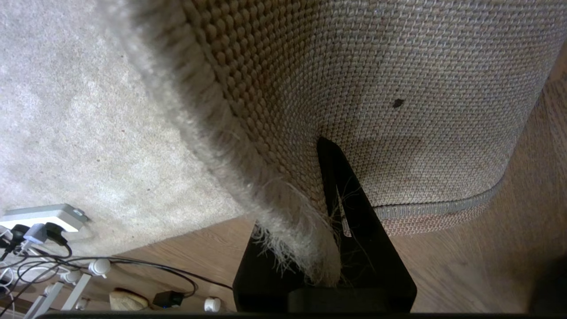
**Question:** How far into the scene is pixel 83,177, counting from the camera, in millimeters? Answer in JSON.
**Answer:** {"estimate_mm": 471}

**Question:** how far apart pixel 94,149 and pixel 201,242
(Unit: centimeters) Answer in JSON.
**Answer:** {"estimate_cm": 28.3}

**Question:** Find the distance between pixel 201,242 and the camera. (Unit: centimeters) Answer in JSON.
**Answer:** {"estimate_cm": 60.0}

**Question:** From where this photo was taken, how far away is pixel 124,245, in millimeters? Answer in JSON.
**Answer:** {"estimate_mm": 675}

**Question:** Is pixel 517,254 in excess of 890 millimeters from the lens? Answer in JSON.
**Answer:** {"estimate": false}

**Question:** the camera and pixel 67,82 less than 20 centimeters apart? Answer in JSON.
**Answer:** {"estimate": false}

